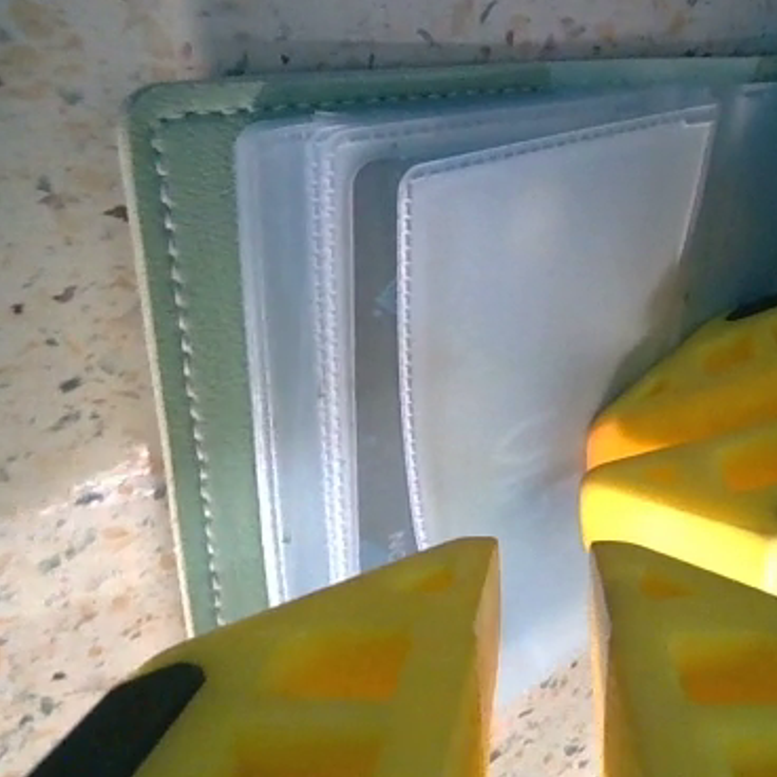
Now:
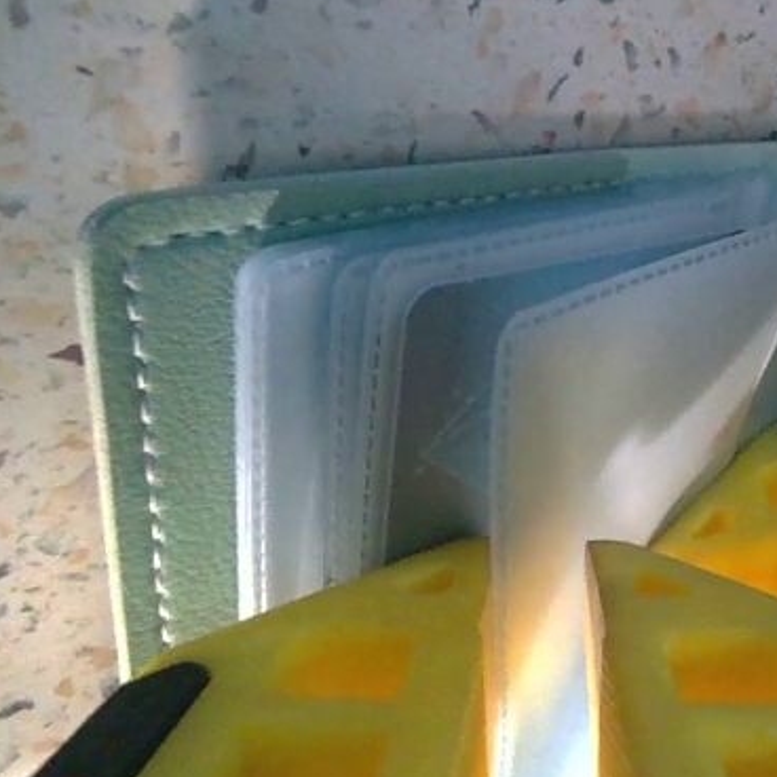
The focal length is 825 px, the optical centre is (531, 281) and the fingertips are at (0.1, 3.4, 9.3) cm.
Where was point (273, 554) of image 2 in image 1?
[274, 369]
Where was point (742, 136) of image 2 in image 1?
[658, 53]
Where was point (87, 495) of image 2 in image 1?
[135, 327]
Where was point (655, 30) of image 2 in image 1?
out of view
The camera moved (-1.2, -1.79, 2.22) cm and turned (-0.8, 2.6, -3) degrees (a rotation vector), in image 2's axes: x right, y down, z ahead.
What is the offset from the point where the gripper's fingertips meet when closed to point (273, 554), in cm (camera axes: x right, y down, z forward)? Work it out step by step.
Same point in image 1: (274, 369)
Lens distortion: small
With the camera's turn undone = (274, 369) rotated by (0.8, -2.6, 3) degrees = (229, 344)
Parallax in y = 344 - 554 = -210 px
Pixels from centre = 344 - 281 = 63 px
Depth = (focal length * move down - pixels from centre * move ahead) / parallax = (825 * (-1.79) - 63 * 2.22) / (-210) = (-1476.75 - 139.86) / (-210) = -1616.61 / (-210) = 7.7 cm
Right of the camera = (x - centre x) * depth / focal length = (273 - 531) * 7.7 / 825 = -2.4 cm
Down from the camera = (y - centre y) * depth / focal length = (554 - 281) * 7.7 / 825 = 2.5 cm
From the fingertips = (right, down, depth) - fingertips = (-2.4, 2.5, 7.7) - (0.1, 3.4, 9.3) = (-2.5, -0.9, -1.6) cm
Between the fingers? maybe
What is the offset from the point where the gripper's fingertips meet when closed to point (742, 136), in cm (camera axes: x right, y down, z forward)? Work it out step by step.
Same point in image 1: (658, 53)
Lens distortion: small
With the camera's turn undone = (658, 53) rotated by (0.8, -2.6, 3) degrees = (632, 48)
Parallax in x = 632 - 742 = -110 px
Pixels from centre = 632 - 531 = 101 px
Depth = (focal length * move right - pixels from centre * move ahead) / parallax = (825 * (-1.2) - 101 * 2.22) / (-110) = (-990 - 224.22) / (-110) = -1214.22 / (-110) = 11.0 cm
Right of the camera = (x - centre x) * depth / focal length = (742 - 531) * 11.0 / 825 = 2.8 cm
Down from the camera = (y - centre y) * depth / focal length = (136 - 281) * 11.0 / 825 = -1.9 cm
From the fingertips = (right, down, depth) - fingertips = (2.8, -1.9, 11.0) - (0.1, 3.4, 9.3) = (2.7, -5.3, 1.7) cm
Between the fingers? no
